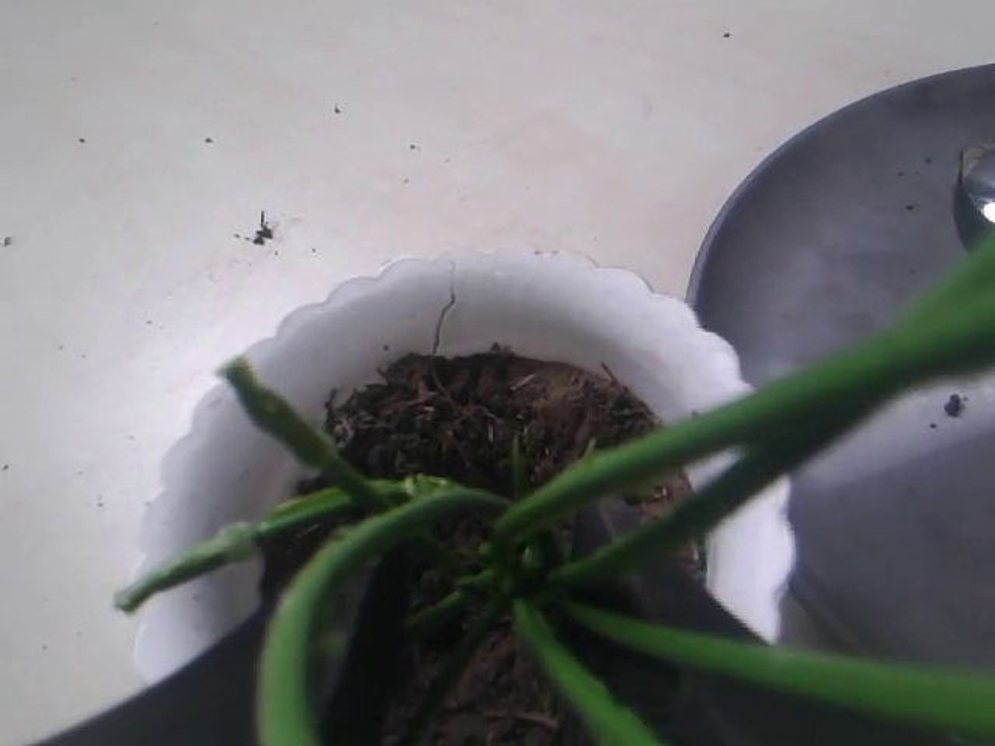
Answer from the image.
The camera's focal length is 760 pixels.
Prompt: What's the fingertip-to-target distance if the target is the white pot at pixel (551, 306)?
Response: about 5.5 centimetres

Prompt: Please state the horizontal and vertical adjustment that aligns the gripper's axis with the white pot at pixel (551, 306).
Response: right: 1.2 centimetres, up: 2.4 centimetres

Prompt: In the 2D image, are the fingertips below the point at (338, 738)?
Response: no

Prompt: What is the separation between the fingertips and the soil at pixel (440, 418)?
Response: about 4.4 centimetres

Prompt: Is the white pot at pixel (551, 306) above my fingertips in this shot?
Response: yes

